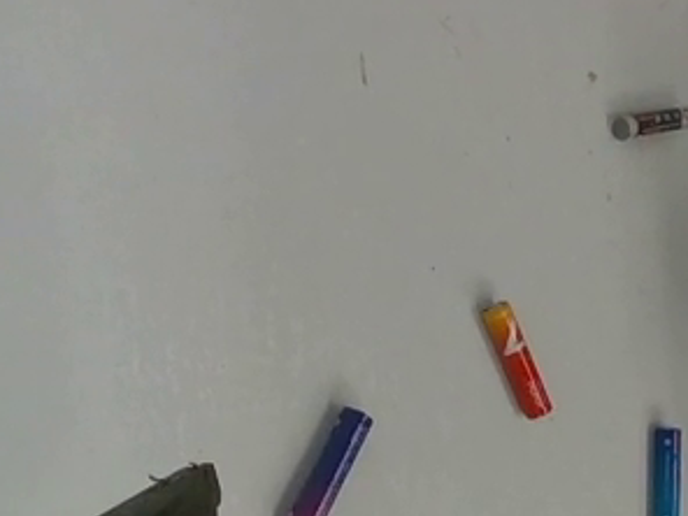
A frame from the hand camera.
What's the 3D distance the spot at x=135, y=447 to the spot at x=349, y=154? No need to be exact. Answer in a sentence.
As the crow flies, the spot at x=135, y=447 to the spot at x=349, y=154 is 11 cm.
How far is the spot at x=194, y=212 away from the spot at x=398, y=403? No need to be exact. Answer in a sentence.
The Euclidean distance from the spot at x=194, y=212 to the spot at x=398, y=403 measures 9 cm.
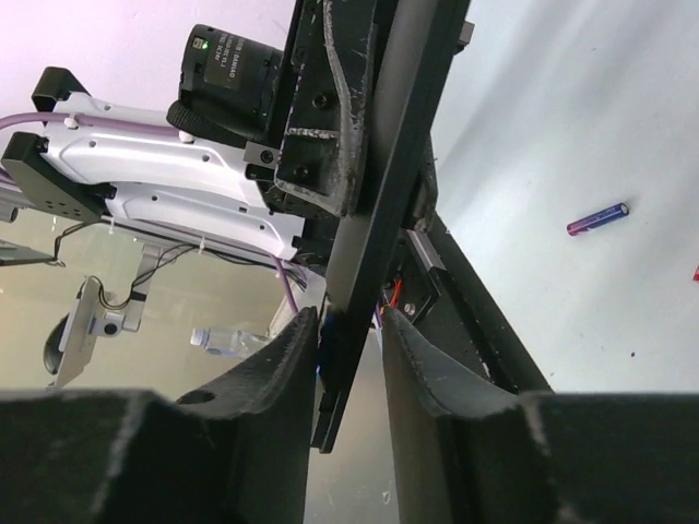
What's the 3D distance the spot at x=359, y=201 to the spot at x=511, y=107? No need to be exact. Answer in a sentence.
As the crow flies, the spot at x=359, y=201 to the spot at x=511, y=107 is 39 cm.
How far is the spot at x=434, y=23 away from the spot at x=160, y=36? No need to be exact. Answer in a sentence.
The Euclidean distance from the spot at x=434, y=23 to the spot at x=160, y=36 measures 67 cm.
